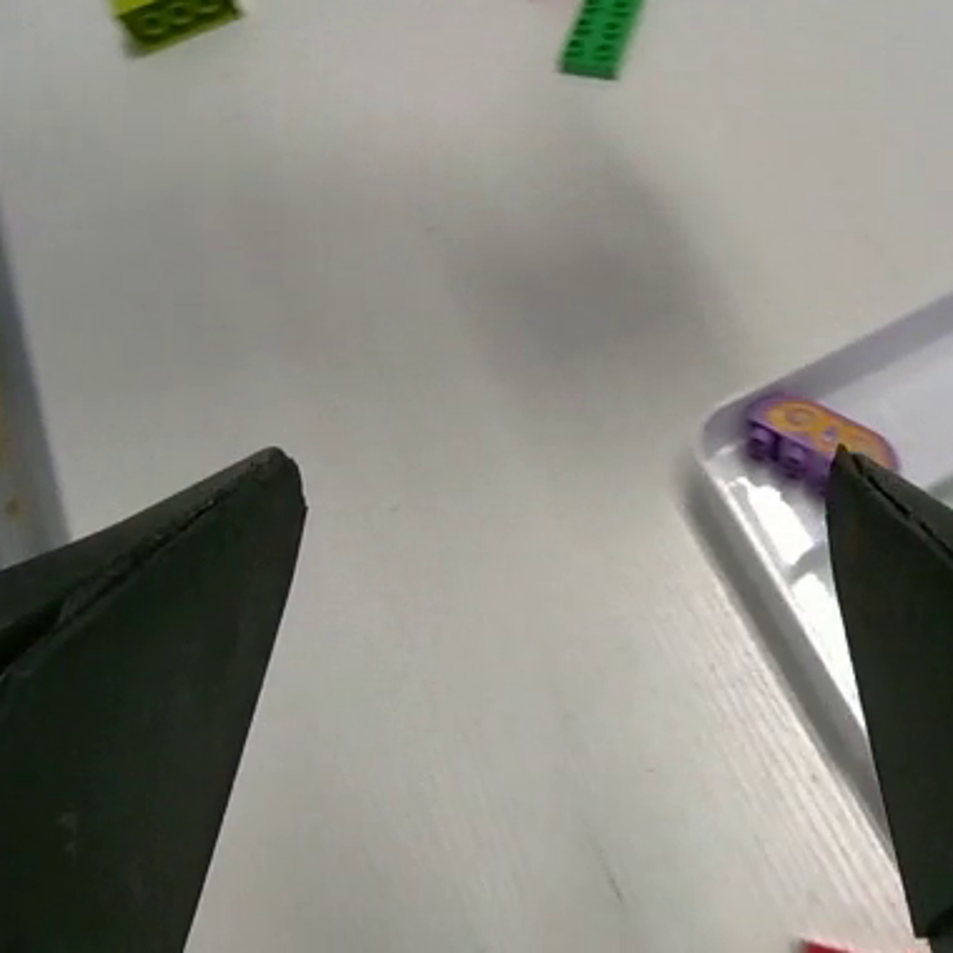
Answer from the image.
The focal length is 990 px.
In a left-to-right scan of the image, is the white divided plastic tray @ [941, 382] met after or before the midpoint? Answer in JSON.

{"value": "after"}

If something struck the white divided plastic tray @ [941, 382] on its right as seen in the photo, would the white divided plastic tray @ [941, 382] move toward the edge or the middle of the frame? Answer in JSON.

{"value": "the middle"}

